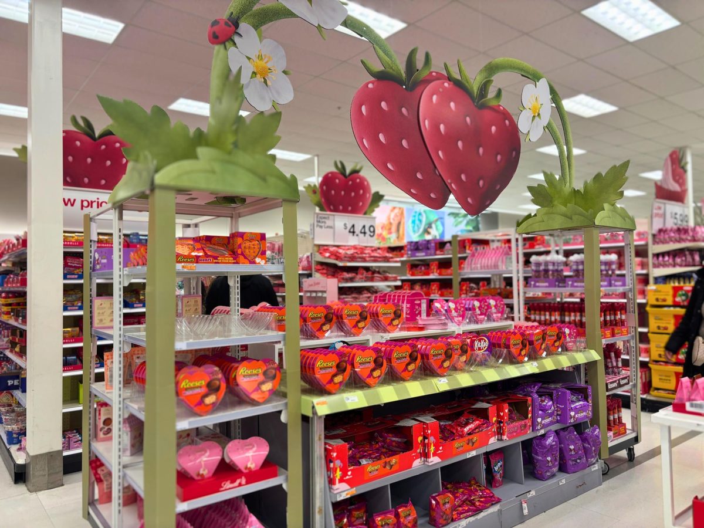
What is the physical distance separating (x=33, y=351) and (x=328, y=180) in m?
4.81

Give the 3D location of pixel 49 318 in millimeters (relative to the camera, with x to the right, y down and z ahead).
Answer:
(-2285, 410, 4043)

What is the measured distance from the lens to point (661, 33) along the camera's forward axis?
17.9ft

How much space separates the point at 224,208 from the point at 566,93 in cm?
570

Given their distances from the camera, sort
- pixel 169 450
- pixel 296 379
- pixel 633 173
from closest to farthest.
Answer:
pixel 169 450 < pixel 296 379 < pixel 633 173

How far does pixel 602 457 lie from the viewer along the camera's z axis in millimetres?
4098

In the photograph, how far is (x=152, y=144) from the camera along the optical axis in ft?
7.53

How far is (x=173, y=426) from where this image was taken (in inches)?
87.4

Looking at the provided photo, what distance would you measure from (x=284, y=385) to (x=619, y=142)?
9124mm

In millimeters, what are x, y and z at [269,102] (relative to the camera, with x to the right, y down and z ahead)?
(-512, -1001, 3326)

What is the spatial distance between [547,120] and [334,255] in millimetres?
3342

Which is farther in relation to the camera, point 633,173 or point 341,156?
point 633,173

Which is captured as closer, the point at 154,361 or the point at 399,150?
the point at 154,361

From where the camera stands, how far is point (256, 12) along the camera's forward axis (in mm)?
3209

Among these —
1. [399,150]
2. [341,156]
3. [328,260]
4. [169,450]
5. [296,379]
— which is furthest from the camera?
[341,156]

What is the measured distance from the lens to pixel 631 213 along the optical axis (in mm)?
19375

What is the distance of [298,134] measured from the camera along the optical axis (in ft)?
28.6

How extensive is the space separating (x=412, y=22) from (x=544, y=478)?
13.5 ft

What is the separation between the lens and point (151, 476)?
2.21 m

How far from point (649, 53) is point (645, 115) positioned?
98.8 inches

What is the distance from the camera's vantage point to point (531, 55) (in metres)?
5.95

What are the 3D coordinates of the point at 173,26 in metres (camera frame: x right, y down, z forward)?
(-1.67, -2.22, 4.99)

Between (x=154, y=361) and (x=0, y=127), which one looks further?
(x=0, y=127)
